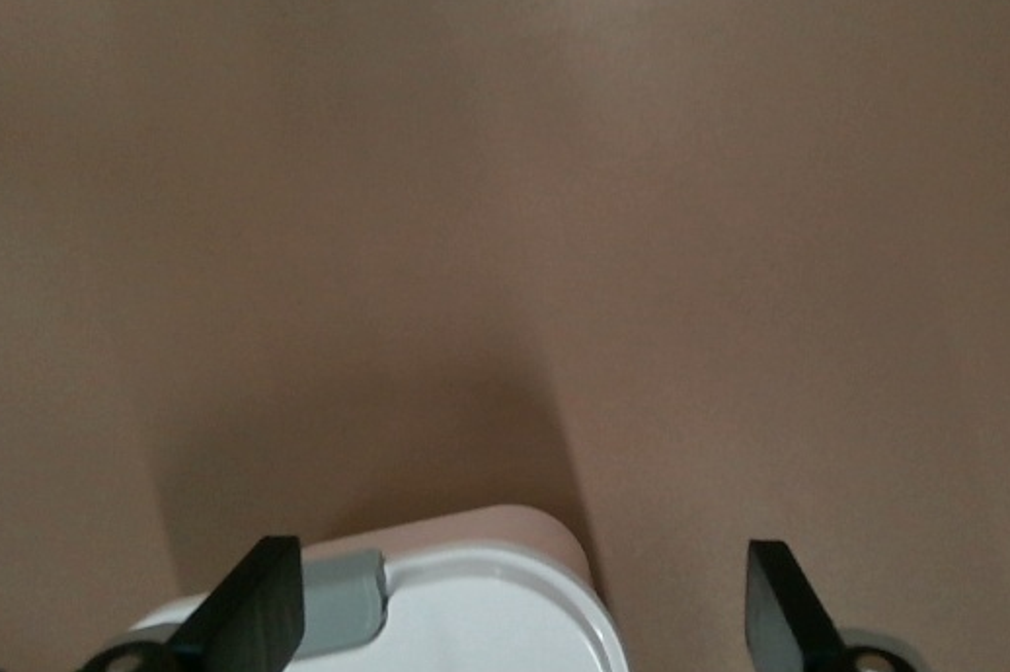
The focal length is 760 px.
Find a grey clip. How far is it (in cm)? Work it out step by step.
Pixel: (342, 591)
Edge pixels: (341, 556), (341, 651)
Apparent size = 651 - 556 = 95 px
Actual size ≈ 3.6 cm
Distance = focal length · actual size / apparent size = 760 · 3.6 / 95 = 28.8 cm
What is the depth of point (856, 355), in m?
0.438
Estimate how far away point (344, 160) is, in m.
0.448
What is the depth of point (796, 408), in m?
0.441
